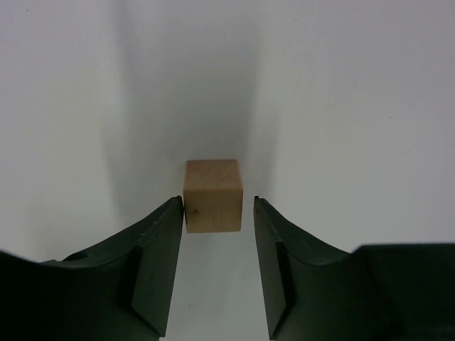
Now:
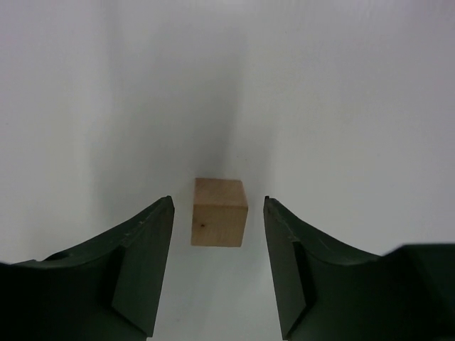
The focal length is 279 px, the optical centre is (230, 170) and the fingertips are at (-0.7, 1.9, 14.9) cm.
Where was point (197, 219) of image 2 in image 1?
[189, 206]
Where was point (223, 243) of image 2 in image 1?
[220, 228]
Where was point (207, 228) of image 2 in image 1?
[201, 214]
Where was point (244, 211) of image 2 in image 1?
[239, 194]
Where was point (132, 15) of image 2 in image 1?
out of view
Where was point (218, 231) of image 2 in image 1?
[213, 217]
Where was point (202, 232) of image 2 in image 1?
[197, 219]
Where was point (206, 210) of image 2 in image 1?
[198, 195]
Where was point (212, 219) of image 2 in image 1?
[206, 204]
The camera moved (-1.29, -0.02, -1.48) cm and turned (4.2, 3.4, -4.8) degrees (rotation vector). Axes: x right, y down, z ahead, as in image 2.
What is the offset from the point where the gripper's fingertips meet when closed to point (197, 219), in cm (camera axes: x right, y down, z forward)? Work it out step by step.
Same point in image 1: (189, 206)
Lens distortion: small
Without the rotation = (189, 206) rotated by (-4.2, -3.4, 4.8) degrees = (168, 223)
Disparity in x = 168 − 197 = -29 px
Pixels from centre = 168 − 230 = -62 px
Depth = (focal length × move right − pixels from centre × move ahead) ÷ disparity = (279 × (-1.29) − (-62) × (-1.48)) ÷ (-29) = (-359.91 − 91.76) ÷ (-29) = -451.67 ÷ (-29) = 15.6 cm
Right of the camera = (x − centre x) × depth ÷ focal length = (197 − 230) × 15.6 ÷ 279 = -1.8 cm
Down from the camera = (y − centre y) × depth ÷ focal length = (219 − 170) × 15.6 ÷ 279 = 2.7 cm
Offset = (right, down, depth) − fingertips = (-1.8, 2.7, 15.6) − (-0.7, 1.9, 14.9) = (-1.1, 0.8, 0.7) cm
Between the fingers? maybe
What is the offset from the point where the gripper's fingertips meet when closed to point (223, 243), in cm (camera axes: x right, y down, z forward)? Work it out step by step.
Same point in image 1: (220, 228)
Lens distortion: small
Without the rotation = (220, 228) rotated by (-4.2, -3.4, 4.8) degrees = (197, 248)
Disparity in x = 197 − 223 = -26 px
Pixels from centre = 197 − 230 = -33 px
Depth = (focal length × move right − pixels from centre × move ahead) ÷ disparity = (279 × (-1.29) − (-33) × (-1.48)) ÷ (-26) = (-359.91 − 48.84) ÷ (-26) = -408.75 ÷ (-26) = 15.7 cm
Right of the camera = (x − centre x) × depth ÷ focal length = (223 − 230) × 15.7 ÷ 279 = -0.4 cm
Down from the camera = (y − centre y) × depth ÷ focal length = (243 − 170) × 15.7 ÷ 279 = 4.1 cm
Offset = (right, down, depth) − fingertips = (-0.4, 4.1, 15.7) − (-0.7, 1.9, 14.9) = (0.3, 2.2, 0.8) cm
Between the fingers? no
